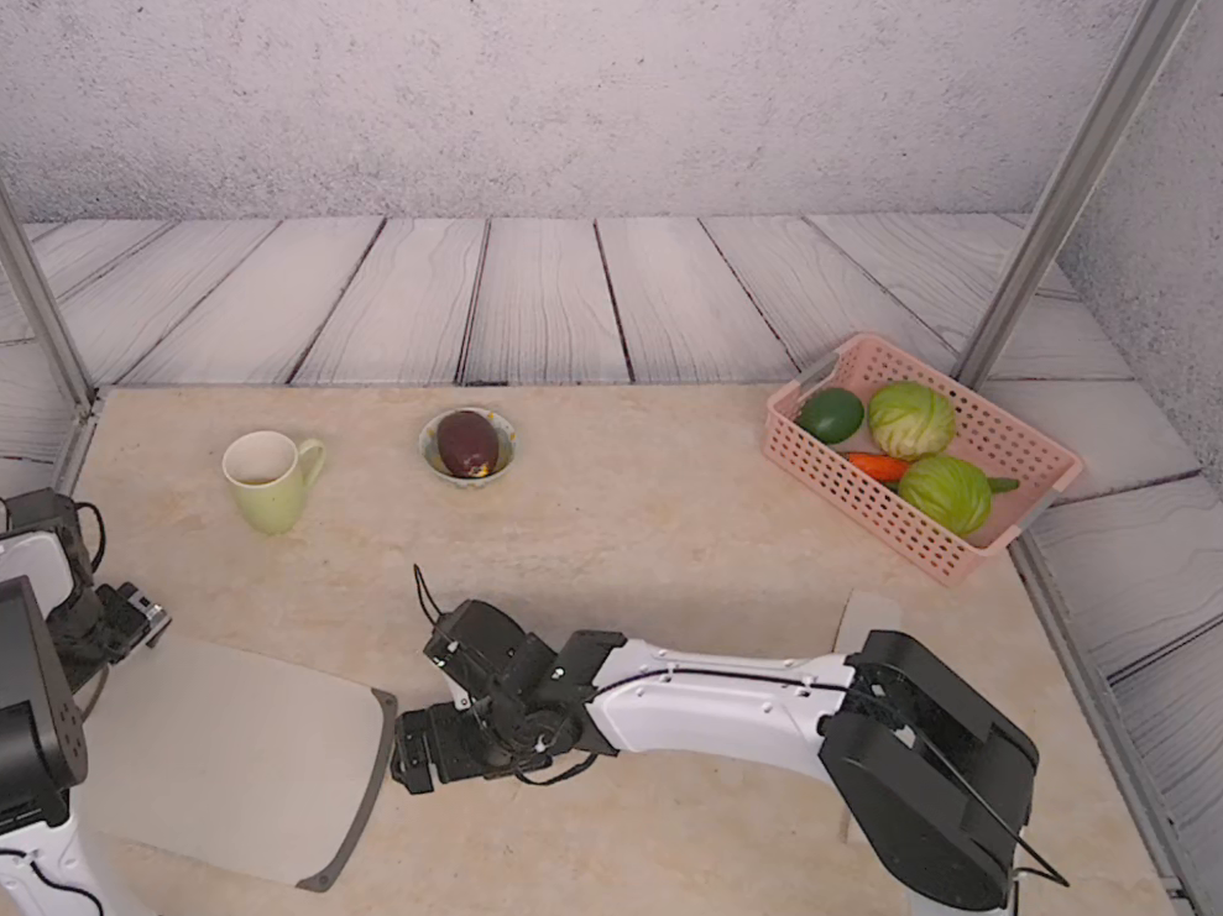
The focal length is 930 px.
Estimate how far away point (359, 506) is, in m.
1.119
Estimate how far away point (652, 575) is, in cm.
105.0
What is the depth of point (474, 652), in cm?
70.0
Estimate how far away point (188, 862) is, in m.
0.845
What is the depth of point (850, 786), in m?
0.483
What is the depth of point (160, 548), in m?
1.082
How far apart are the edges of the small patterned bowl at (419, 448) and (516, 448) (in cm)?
11.6
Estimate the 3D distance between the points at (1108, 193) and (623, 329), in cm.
54.0
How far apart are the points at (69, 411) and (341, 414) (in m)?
0.381
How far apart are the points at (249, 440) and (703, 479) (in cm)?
54.1
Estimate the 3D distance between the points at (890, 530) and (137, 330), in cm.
94.8
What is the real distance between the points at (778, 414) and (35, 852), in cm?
88.1
